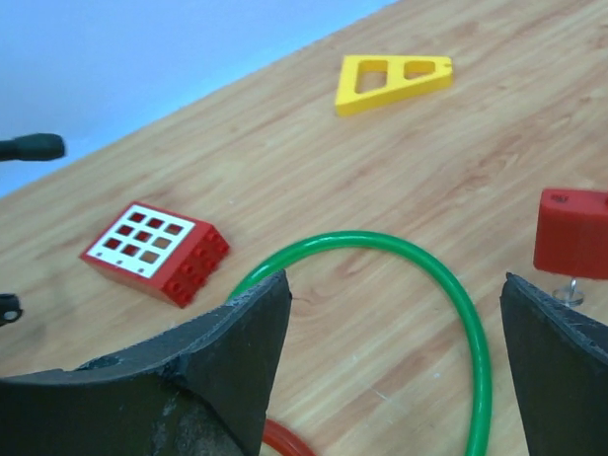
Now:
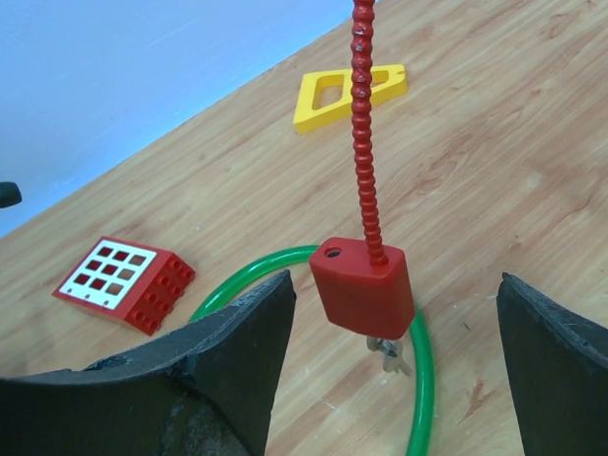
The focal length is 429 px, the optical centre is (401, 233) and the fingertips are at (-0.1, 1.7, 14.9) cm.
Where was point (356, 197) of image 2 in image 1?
[402, 187]
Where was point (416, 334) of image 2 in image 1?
[471, 328]
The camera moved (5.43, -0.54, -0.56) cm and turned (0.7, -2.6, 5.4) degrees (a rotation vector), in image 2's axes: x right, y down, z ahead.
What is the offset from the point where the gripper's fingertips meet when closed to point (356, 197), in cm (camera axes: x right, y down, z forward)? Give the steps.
In image 1: (402, 187)
Lens distortion: small
Without the rotation = (402, 187) rotated by (-0.7, 2.6, -5.4) degrees = (417, 191)
Parallax in x = 417 - 356 = 61 px
Pixels from centre = 417 - 401 = 16 px
Depth = (focal length * move right - pixels from centre * move ahead) / parallax = (429 * 5.43 - 16 * (-0.56)) / 61 = (2329.47 - (-8.96)) / 61 = 2338.43 / 61 = 38.3 cm
Right of the camera = (x - centre x) * depth / focal length = (356 - 401) * 38.3 / 429 = -4.0 cm
Down from the camera = (y - centre y) * depth / focal length = (197 - 233) * 38.3 / 429 = -3.2 cm
From the fingertips = (right, down, depth) - fingertips = (-4.0, -3.2, 38.3) - (-0.1, 1.7, 14.9) = (-3.9, -4.9, 23.4) cm
Would closing now pinch that exact spot? no
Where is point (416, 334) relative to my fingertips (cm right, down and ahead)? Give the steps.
In image 1: (471, 328)
Lens distortion: small
Without the rotation = (471, 328) rotated by (-0.7, 2.6, -5.4) degrees = (500, 326)
Parallax in x = 500 - 416 = 84 px
Pixels from centre = 500 - 401 = 99 px
Depth = (focal length * move right - pixels from centre * move ahead) / parallax = (429 * 5.43 - 99 * (-0.56)) / 84 = (2329.47 - (-55.44)) / 84 = 2384.91 / 84 = 28.4 cm
Right of the camera = (x - centre x) * depth / focal length = (416 - 401) * 28.4 / 429 = 1.0 cm
Down from the camera = (y - centre y) * depth / focal length = (334 - 233) * 28.4 / 429 = 6.7 cm
From the fingertips = (right, down, depth) - fingertips = (1.0, 6.7, 28.4) - (-0.1, 1.7, 14.9) = (1.1, 5.0, 13.5) cm
Would closing now pinch that exact spot? no
